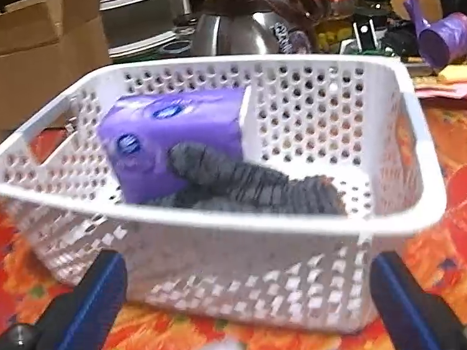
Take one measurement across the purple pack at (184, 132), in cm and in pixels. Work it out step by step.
True size ≈ 12.7 cm
Edge pixels: (108, 158), (252, 110)
Size in the image = sqrt((252 - 108)^2 + (158 - 110)^2) = 152 px
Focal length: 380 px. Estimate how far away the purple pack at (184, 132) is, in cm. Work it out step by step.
Distance from the camera = focal length * true size / size in the image = 380 * 12.7 / 152 = 31.8 cm
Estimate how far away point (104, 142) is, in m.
0.303
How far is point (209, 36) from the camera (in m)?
0.447
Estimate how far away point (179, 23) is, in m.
0.602
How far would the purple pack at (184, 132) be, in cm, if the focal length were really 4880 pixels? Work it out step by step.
Distance from the camera = focal length * true size / size in the image = 4880 * 12.7 / 152 = 407.7 cm
